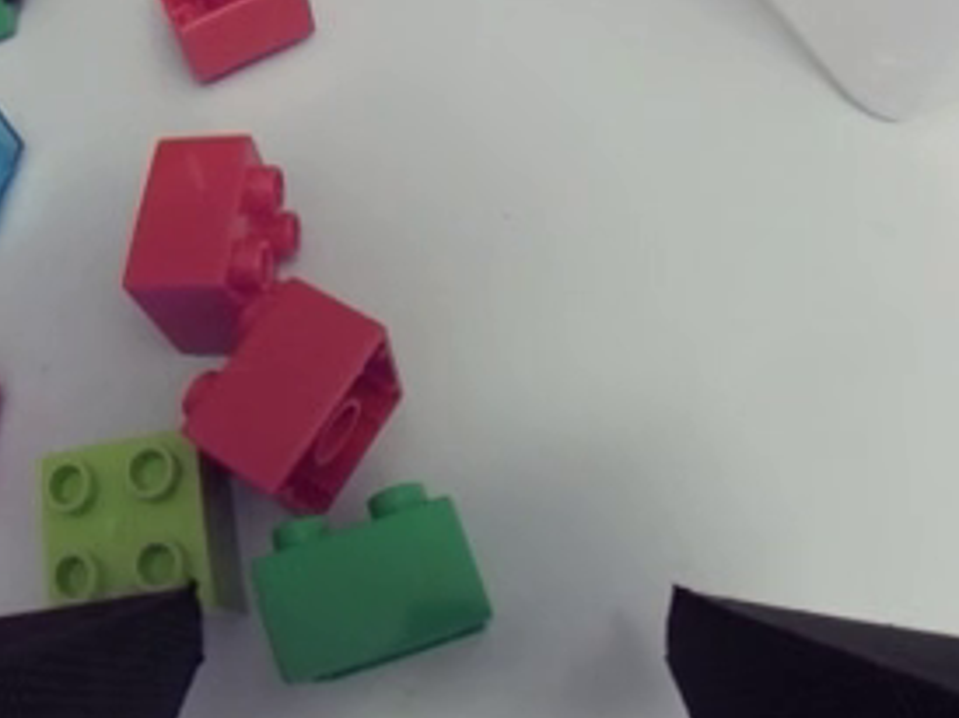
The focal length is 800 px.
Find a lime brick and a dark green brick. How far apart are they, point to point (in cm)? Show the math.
Lime brick: at (131, 520), depth ≈ 12.8 cm
Dark green brick: at (376, 586), depth ≈ 11.4 cm
Gap across the image ≈ 4.4 cm
Depth gap = 12.8 - 11.4 = 1.4 cm
Distance = sqrt(gap across the image^2 + depth gap^2) = sqrt(4.4^2 + 1.4^2) = 4.6 cm
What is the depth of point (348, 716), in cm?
13.4
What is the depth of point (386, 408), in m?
0.141
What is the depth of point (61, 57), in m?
0.187
